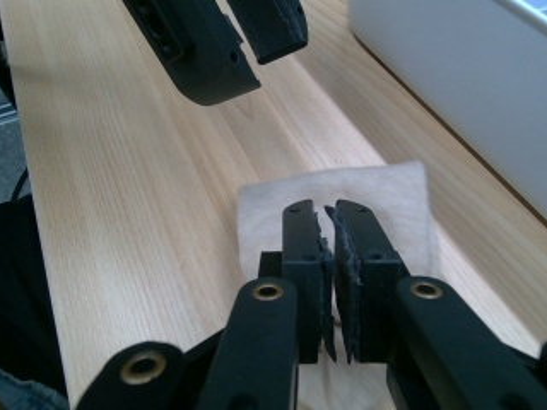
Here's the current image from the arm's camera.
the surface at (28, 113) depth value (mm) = 236
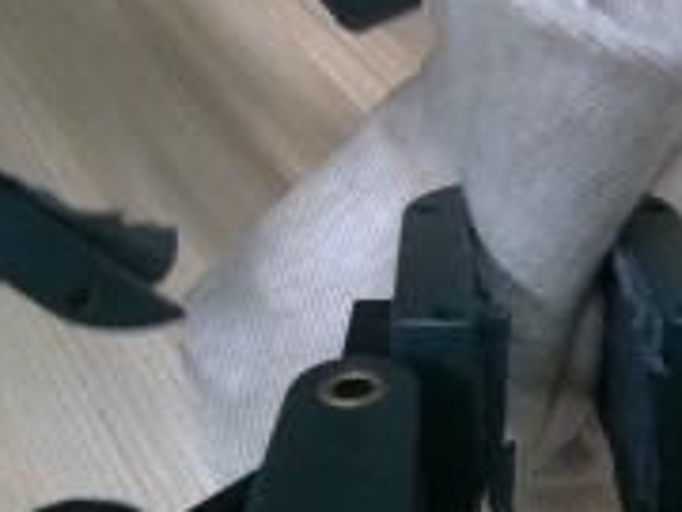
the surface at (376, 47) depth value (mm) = 152
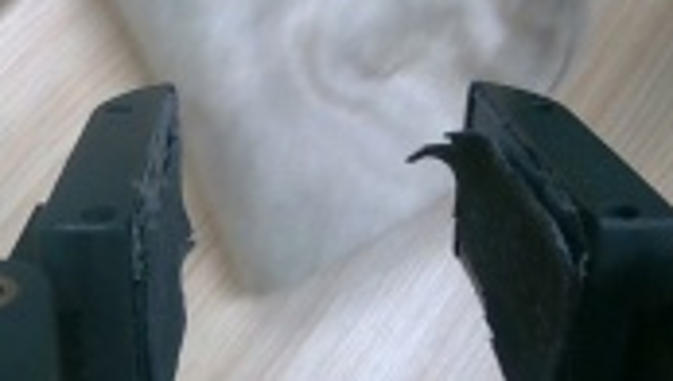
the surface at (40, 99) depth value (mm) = 171
